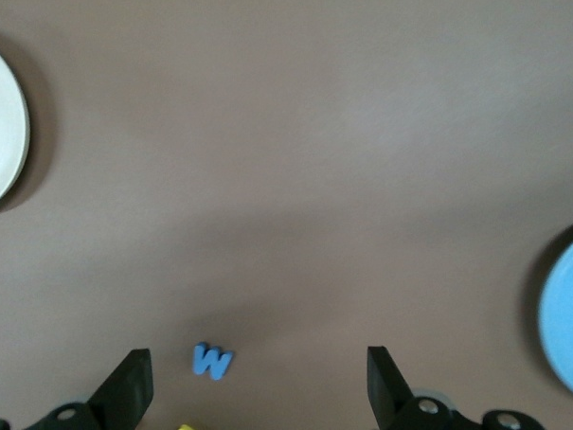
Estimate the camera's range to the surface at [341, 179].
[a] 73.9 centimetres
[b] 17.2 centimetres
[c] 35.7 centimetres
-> c
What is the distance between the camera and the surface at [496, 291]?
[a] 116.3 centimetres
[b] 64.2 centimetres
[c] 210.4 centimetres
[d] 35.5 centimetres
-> d
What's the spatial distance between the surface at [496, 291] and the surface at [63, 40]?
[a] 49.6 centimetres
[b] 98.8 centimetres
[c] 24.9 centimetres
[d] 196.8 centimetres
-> a
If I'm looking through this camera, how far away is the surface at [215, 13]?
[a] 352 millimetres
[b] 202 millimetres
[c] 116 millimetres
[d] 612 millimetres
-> a
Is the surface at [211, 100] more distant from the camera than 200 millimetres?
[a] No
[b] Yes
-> b
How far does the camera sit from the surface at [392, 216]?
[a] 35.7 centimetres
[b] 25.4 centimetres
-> a
